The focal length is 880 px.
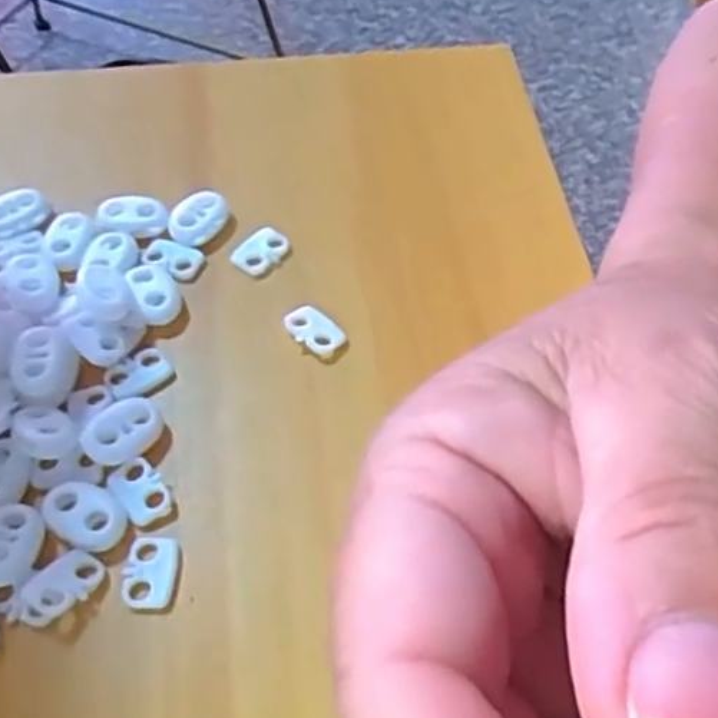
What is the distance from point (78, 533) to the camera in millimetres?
219

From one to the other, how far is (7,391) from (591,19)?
1263 mm

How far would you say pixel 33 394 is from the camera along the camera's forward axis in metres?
0.238

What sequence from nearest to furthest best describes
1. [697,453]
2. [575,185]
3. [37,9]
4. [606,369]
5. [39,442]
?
[697,453]
[606,369]
[39,442]
[575,185]
[37,9]

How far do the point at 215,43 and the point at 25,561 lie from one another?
3.831ft

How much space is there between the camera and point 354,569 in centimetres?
10.6

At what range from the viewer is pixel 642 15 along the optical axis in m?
1.329

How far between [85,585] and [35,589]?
0.037ft

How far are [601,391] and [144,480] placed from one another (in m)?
0.147

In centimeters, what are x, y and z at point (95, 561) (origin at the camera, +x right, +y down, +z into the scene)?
(-6.5, 5.0, 21.8)

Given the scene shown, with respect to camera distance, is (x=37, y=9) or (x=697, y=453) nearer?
(x=697, y=453)

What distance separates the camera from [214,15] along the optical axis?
1.337 metres

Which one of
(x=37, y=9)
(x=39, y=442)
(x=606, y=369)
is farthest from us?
(x=37, y=9)

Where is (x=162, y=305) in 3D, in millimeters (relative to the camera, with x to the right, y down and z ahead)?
(-58, -15, 261)

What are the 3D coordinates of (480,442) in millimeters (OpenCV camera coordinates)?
(17, 11, 118)

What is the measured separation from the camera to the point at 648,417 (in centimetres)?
10.5

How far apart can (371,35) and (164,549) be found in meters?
1.210

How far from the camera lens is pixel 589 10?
132.0 centimetres

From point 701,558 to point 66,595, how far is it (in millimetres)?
166

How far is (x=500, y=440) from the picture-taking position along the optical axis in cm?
11.8

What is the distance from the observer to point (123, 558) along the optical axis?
0.717 ft

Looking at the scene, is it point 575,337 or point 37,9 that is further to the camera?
point 37,9

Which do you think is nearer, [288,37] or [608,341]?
[608,341]
